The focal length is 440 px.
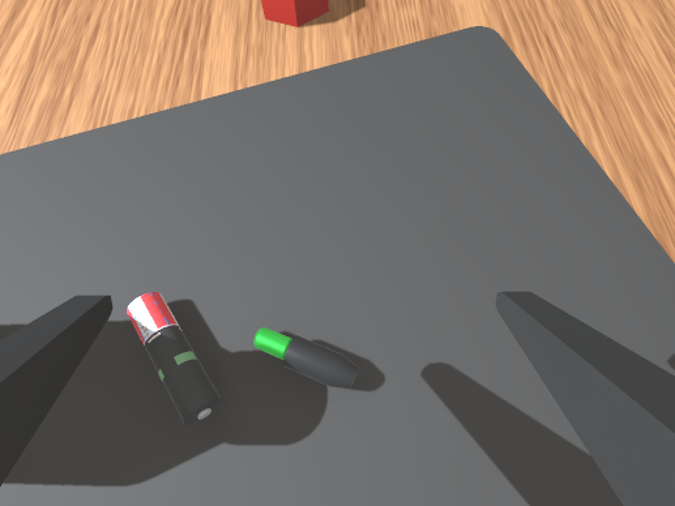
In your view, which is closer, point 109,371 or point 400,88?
point 109,371

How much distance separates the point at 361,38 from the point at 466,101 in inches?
2.87

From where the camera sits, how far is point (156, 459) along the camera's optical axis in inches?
6.01

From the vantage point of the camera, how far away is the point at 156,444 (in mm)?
155

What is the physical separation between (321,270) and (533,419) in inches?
3.65

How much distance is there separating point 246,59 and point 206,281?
0.443 ft

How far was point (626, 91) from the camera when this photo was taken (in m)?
0.218

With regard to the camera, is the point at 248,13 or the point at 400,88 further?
the point at 248,13

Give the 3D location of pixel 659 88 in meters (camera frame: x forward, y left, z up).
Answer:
(0.218, -0.157, 0.081)

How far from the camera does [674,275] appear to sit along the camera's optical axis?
175 mm

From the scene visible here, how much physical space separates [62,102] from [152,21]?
0.249ft

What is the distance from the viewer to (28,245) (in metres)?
0.193

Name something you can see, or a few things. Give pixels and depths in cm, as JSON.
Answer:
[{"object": "plug", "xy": [308, 357], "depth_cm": 15.4}, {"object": "battery", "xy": [172, 357], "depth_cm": 15.4}]

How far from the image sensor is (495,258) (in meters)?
0.181

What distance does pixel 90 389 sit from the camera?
0.164 m

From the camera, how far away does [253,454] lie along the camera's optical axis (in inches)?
6.00

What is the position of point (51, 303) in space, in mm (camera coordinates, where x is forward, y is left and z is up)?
(180, 121, -21)

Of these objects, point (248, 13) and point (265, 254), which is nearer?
point (265, 254)
